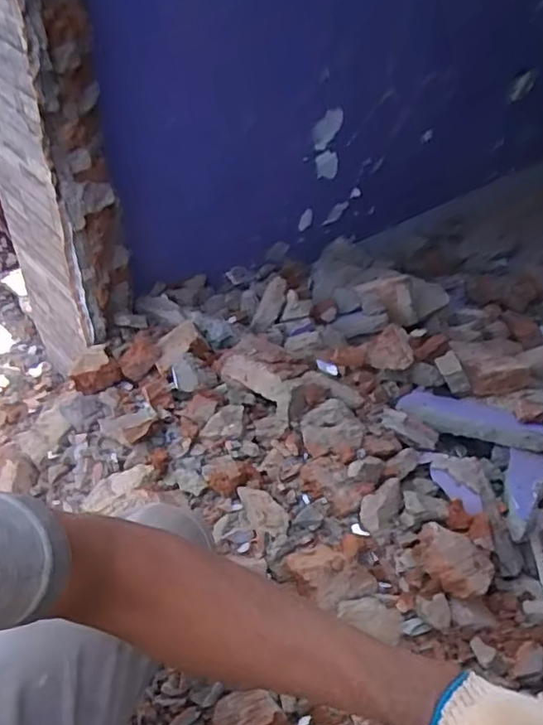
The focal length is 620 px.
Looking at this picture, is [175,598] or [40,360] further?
[40,360]

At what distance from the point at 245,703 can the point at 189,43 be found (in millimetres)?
924

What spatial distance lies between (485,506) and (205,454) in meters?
0.387

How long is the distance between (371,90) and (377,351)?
0.582 meters

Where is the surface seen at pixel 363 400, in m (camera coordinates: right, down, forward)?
(0.139, 0.063, 0.939)

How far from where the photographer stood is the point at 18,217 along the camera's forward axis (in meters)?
1.013

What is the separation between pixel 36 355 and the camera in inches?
55.33

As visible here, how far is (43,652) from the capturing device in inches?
20.99

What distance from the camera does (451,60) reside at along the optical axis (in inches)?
54.00

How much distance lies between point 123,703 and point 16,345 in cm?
103.4

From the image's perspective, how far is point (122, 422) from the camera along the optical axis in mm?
923

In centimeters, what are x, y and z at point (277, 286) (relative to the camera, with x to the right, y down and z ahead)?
(1.0, -12.1, 107.5)

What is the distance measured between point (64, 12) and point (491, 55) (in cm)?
99.0

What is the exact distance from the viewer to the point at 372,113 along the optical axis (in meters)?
1.293

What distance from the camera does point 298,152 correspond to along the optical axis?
1.278 meters

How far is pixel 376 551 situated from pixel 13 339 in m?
1.058

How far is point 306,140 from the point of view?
4.133 feet

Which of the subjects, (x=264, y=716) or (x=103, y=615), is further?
(x=264, y=716)

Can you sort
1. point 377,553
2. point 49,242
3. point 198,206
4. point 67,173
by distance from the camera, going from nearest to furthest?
point 377,553
point 67,173
point 49,242
point 198,206

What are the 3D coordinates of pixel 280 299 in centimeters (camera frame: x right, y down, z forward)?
(1.4, -9.8, 106.0)

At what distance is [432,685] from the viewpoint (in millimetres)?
376

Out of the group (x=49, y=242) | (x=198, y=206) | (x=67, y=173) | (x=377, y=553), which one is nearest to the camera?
(x=377, y=553)

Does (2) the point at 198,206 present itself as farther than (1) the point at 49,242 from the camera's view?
Yes
